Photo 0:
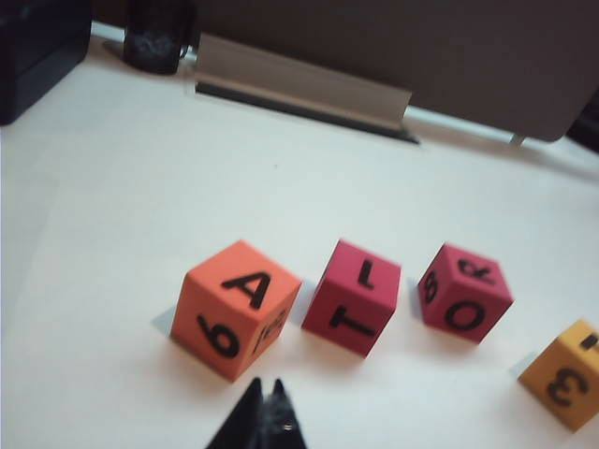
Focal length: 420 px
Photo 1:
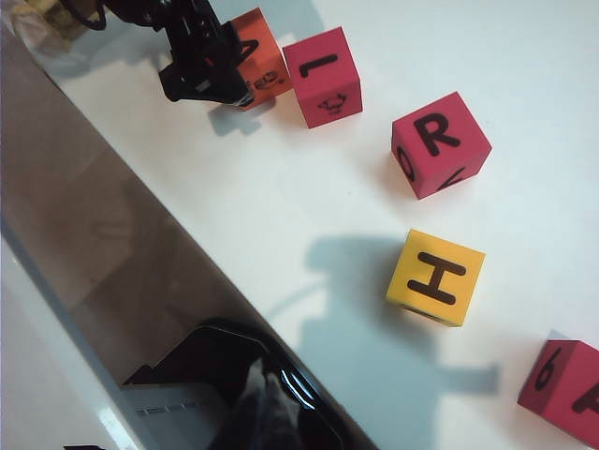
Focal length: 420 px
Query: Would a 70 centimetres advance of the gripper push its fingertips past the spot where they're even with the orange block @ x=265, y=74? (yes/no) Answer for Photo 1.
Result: Yes.
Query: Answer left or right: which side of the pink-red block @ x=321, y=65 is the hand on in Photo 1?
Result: Left.
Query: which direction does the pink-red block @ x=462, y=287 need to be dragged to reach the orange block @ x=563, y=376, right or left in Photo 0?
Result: Right.
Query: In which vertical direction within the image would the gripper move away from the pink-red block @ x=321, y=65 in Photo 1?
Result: Down.
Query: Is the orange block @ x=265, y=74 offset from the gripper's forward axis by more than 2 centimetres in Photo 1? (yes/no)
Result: Yes.
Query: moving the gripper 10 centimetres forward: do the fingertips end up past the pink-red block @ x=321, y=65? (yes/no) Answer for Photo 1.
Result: No.
